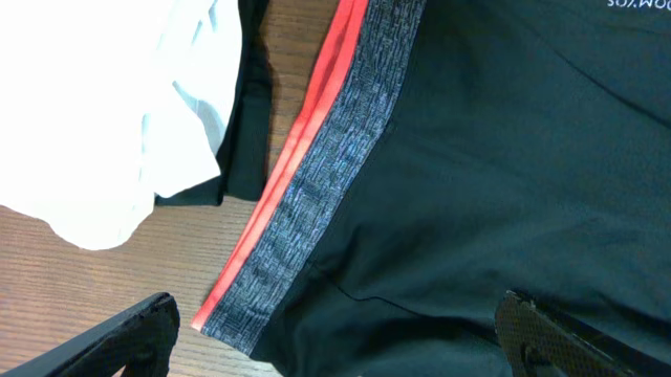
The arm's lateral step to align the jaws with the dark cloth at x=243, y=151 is 6cm left.
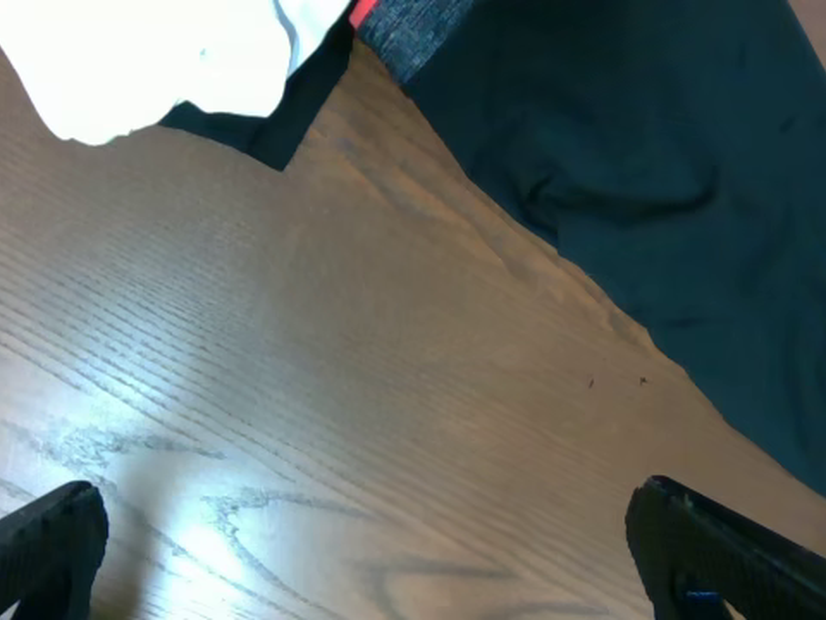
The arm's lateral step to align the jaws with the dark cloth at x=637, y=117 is 16cm right.
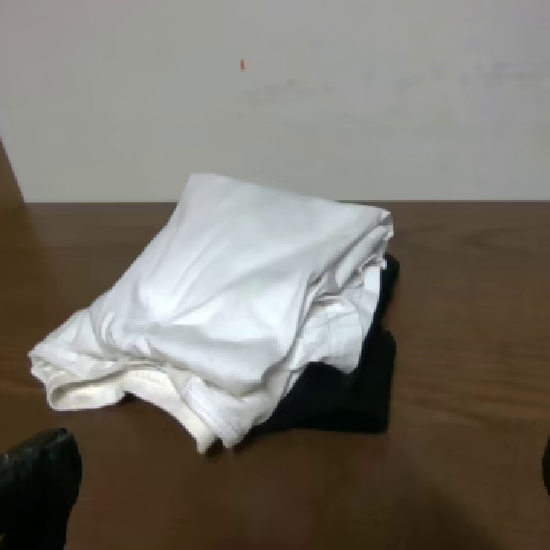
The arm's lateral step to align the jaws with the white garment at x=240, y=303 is 5cm left.
